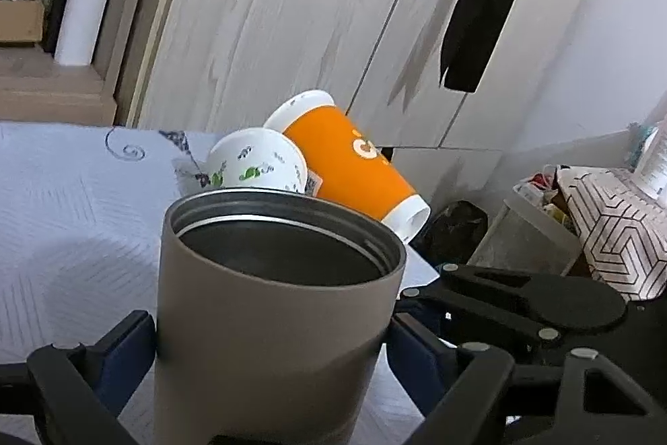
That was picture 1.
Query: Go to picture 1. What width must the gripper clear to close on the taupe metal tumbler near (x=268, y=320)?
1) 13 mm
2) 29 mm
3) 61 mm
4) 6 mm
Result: 3)
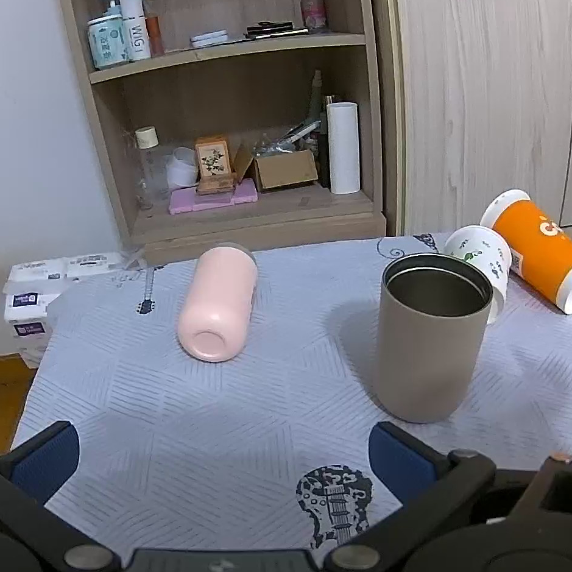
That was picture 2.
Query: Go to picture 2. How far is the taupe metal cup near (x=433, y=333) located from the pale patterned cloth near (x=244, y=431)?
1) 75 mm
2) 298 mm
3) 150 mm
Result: 3)
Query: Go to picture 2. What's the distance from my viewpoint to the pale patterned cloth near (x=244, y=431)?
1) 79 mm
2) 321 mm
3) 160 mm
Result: 2)
